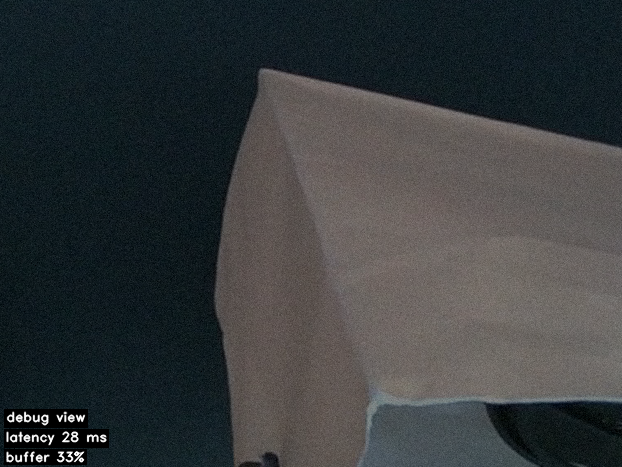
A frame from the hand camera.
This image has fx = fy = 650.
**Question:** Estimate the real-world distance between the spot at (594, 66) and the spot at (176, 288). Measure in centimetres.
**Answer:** approximately 29.7cm

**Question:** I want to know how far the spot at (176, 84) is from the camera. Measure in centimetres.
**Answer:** approximately 39.1cm

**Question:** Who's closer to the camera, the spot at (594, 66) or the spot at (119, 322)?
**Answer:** the spot at (119, 322)

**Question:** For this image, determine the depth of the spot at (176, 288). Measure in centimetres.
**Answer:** approximately 36.1cm

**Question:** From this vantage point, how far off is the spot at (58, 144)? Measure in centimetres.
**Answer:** approximately 37.3cm

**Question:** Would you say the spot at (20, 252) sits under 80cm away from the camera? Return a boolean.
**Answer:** true

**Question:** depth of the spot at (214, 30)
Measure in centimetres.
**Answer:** approximately 40.2cm

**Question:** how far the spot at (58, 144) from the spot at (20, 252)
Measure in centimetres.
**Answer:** approximately 6.7cm

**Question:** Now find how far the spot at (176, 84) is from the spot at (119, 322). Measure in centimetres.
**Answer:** approximately 14.7cm

